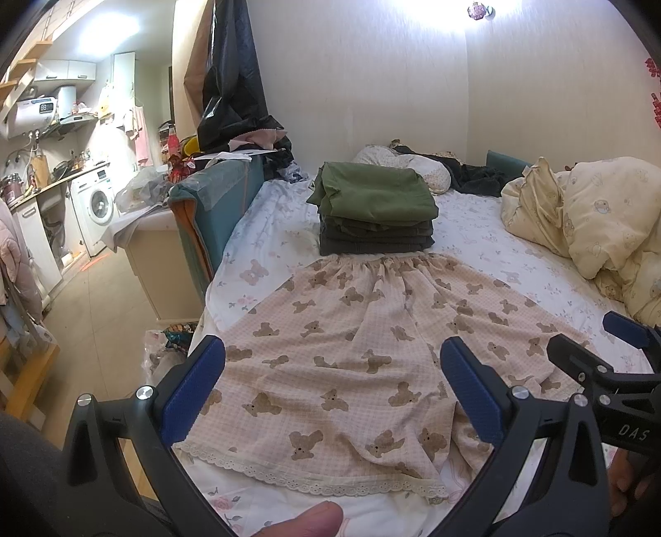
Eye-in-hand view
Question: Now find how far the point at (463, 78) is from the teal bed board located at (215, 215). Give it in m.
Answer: That's roughly 1.852 m.

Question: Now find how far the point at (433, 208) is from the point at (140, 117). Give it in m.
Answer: That's roughly 2.737 m.

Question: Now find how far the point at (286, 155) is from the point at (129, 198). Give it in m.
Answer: That's roughly 0.811 m.

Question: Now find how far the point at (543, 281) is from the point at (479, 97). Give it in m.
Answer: That's roughly 1.488 m.

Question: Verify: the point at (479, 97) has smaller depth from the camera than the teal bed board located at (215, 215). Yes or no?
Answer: No.

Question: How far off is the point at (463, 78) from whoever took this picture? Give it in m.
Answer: The depth is 1.245 m.

